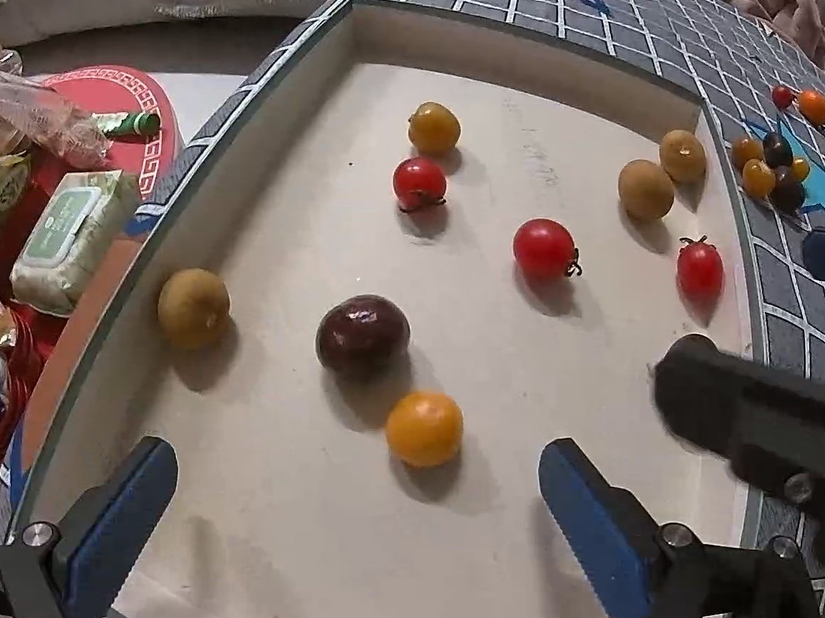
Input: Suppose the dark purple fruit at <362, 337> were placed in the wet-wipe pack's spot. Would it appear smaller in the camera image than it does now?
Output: yes
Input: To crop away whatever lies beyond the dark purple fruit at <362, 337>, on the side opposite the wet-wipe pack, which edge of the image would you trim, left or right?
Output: right
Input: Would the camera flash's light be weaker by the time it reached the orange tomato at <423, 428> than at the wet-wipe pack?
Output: no
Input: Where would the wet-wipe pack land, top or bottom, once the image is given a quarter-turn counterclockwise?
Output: bottom
